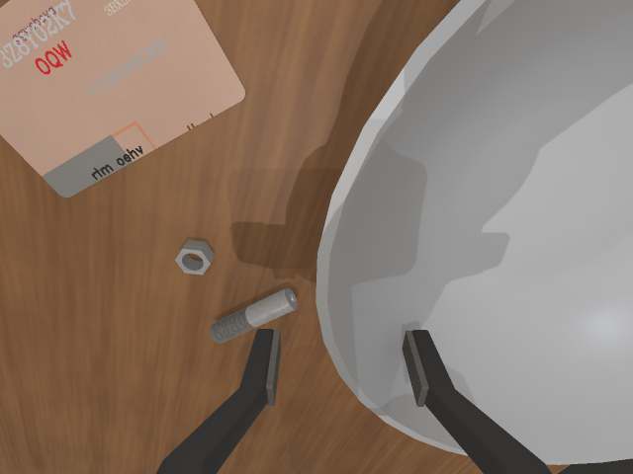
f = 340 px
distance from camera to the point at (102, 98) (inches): 4.5
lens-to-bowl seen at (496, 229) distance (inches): 5.4
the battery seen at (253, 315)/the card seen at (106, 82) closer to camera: card
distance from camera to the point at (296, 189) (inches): 5.2
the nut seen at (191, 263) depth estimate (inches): 5.9
